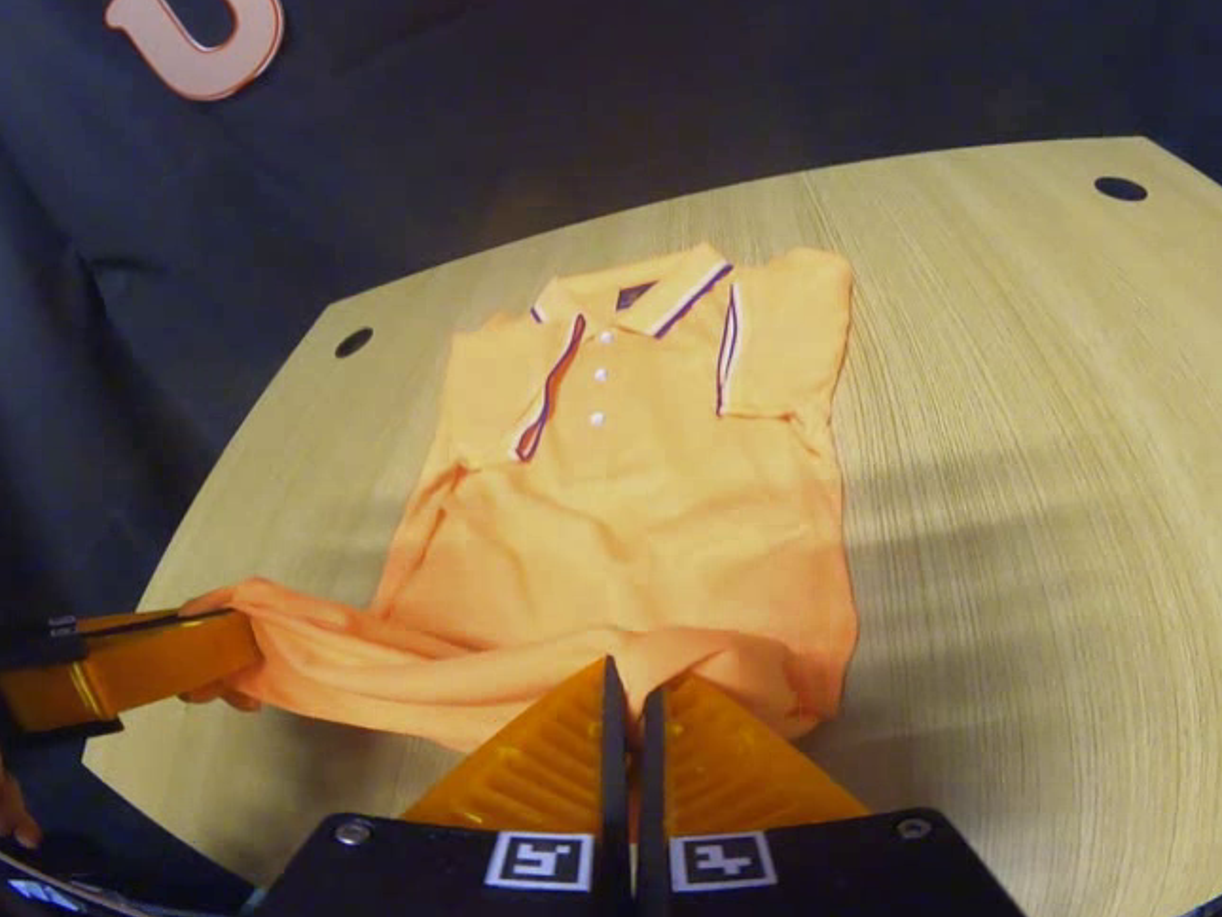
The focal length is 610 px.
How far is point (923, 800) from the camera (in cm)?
16.5
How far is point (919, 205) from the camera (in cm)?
46.6
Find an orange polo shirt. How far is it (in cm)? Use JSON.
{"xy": [622, 529], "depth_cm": 31.0}
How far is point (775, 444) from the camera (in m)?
0.323
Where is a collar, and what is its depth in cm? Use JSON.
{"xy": [580, 296], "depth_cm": 52.3}
